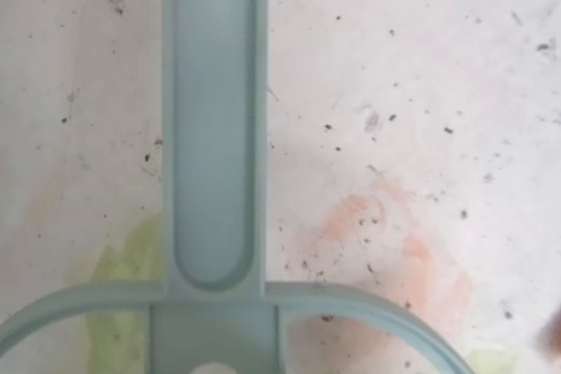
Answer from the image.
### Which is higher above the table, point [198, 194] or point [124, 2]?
Point [198, 194] is higher.

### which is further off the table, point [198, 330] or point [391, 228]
It's point [198, 330].

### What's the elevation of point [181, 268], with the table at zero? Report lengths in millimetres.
It's 43 mm up.

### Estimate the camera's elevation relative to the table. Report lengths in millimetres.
It's 130 mm up.

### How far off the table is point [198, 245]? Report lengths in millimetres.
Its height is 42 mm.

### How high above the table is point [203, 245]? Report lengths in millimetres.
Its height is 42 mm.

